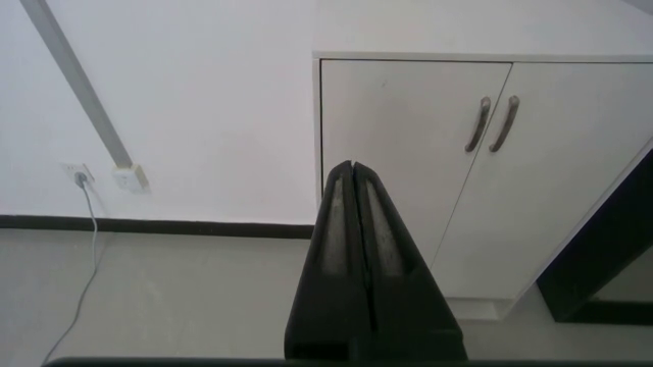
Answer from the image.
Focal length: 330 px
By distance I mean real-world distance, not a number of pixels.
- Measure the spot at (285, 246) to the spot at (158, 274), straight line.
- 41.0 centimeters.
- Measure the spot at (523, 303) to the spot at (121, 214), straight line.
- 131.2 centimeters.
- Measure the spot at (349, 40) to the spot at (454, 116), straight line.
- 18.6 centimeters.
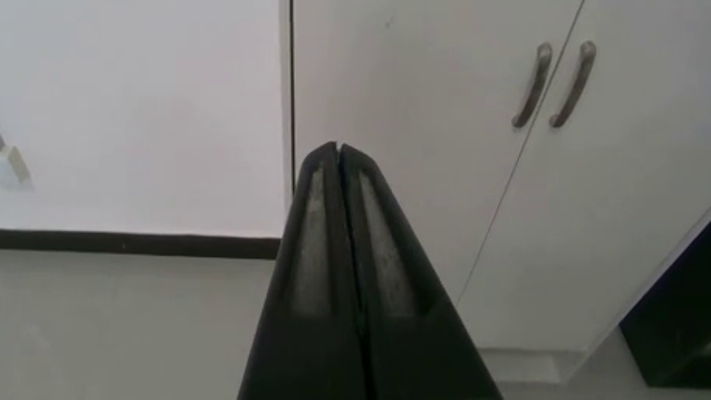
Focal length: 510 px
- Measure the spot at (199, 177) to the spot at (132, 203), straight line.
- 16.9 centimeters.
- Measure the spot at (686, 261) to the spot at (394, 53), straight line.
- 71.0 centimeters.
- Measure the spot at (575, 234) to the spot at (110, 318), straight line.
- 87.7 centimeters.
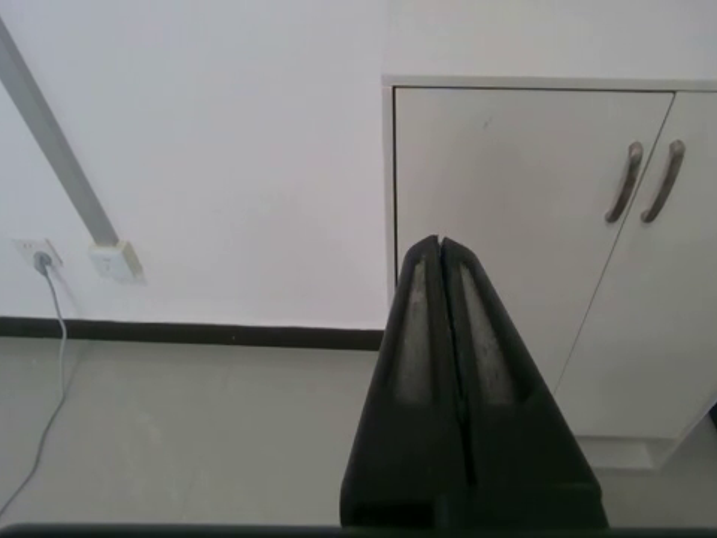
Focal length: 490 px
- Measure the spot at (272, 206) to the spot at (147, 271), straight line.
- 34.1 centimeters.
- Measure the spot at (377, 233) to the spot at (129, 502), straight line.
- 69.4 centimeters.
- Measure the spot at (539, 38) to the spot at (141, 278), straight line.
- 90.9 centimeters.
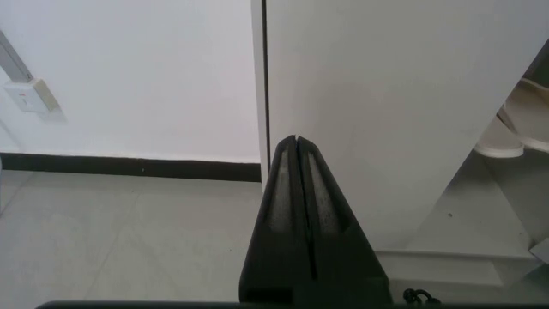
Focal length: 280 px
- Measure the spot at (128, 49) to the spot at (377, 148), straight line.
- 52.2 centimeters.
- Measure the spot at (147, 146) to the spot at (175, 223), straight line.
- 22.0 centimeters.
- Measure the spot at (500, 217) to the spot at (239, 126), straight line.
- 58.7 centimeters.
